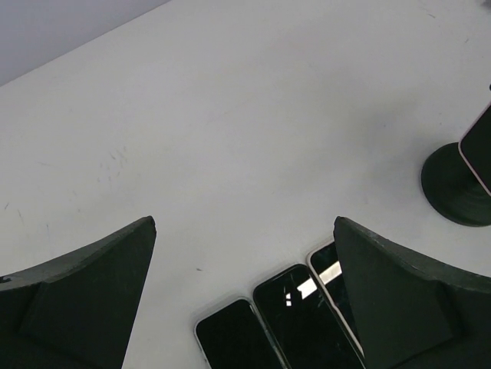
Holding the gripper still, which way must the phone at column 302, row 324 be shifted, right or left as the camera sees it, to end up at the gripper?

Left.

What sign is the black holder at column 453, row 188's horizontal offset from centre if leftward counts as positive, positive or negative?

Negative.

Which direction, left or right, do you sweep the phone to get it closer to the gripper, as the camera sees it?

Left.

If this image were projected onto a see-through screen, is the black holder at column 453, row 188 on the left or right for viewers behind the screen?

Left.

